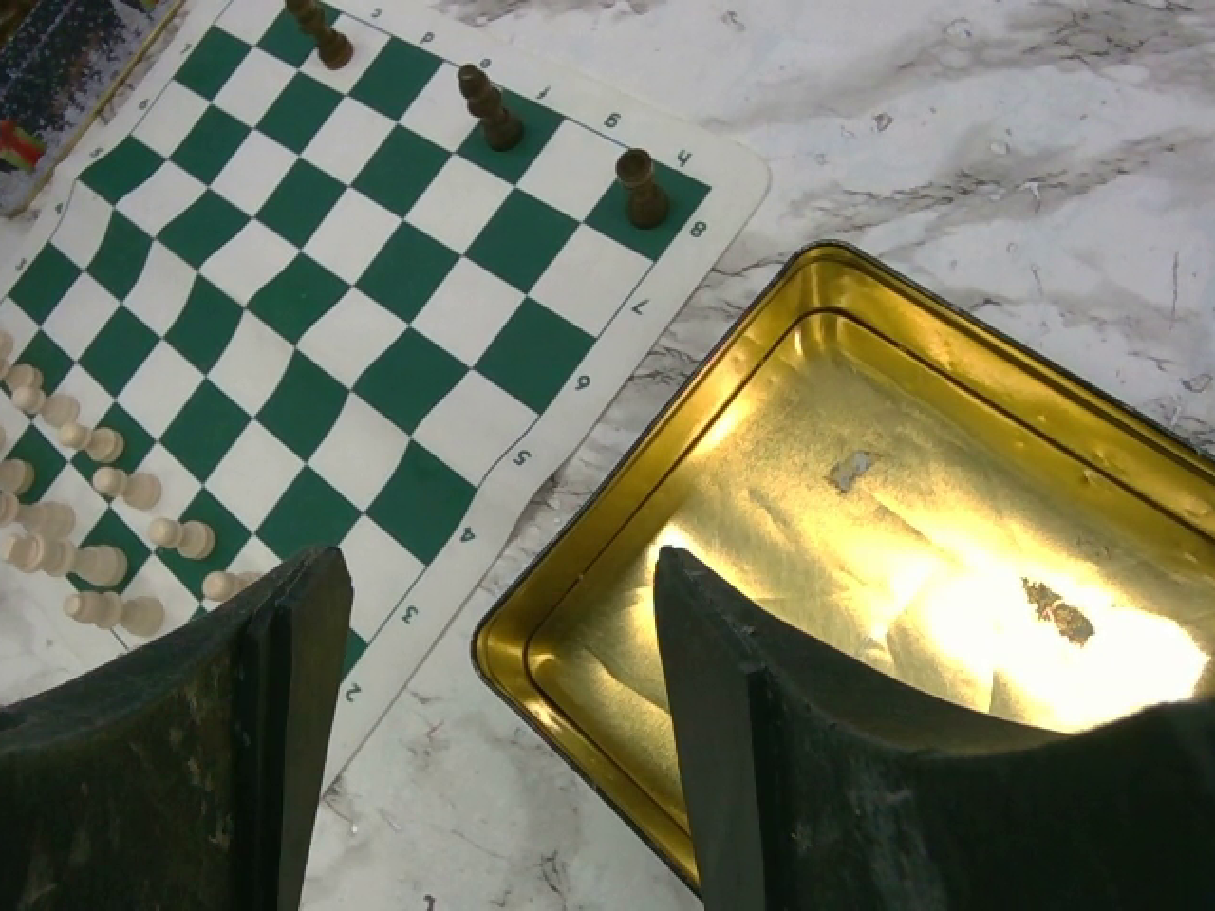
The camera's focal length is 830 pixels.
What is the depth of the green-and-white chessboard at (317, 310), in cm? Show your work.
Real span ≈ 28.8 cm
Edges: (130, 566), (511, 48)
Span in pixels = √((511 − 130)² + (566 − 48)²) = 643 px
Depth = focal length × real span ÷ span in pixels = 830 × 28.8 ÷ 643 = 37.2 cm
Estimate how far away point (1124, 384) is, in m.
0.257
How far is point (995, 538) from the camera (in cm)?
25.5
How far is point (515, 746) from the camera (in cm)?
28.9
